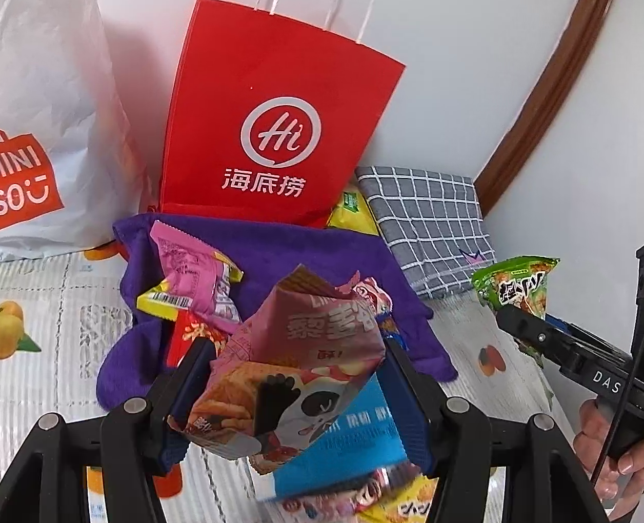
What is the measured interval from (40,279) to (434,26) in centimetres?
61.0

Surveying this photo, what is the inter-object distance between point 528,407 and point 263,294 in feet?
1.476

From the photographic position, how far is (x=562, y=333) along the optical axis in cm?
15.3

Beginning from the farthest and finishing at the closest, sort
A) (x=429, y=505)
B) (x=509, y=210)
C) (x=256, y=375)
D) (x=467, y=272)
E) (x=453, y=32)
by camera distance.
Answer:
(x=509, y=210), (x=467, y=272), (x=453, y=32), (x=429, y=505), (x=256, y=375)

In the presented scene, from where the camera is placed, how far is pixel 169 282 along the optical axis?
0.254 m

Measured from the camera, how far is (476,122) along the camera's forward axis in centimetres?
54.8

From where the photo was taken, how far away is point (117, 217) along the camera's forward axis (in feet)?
0.915

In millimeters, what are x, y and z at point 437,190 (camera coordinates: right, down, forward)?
(223, -134, 569)

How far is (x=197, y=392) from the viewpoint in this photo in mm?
85

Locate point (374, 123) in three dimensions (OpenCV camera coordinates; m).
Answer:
(0.062, -0.157, 0.334)

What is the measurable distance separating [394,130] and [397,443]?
0.462m

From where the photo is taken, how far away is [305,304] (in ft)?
0.313

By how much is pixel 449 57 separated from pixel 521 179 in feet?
1.203

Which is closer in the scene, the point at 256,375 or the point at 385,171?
the point at 256,375

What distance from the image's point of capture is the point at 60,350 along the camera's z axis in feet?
0.652

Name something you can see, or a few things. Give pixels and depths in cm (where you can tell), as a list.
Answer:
- panda [295,367]: 8.9 cm
- purple cloth [301,255]: 41.0 cm
- red paper bag [270,111]: 27.7 cm
- white plastic bag [13,111]

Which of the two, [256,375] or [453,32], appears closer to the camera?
[256,375]

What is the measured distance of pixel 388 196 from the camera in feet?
1.630
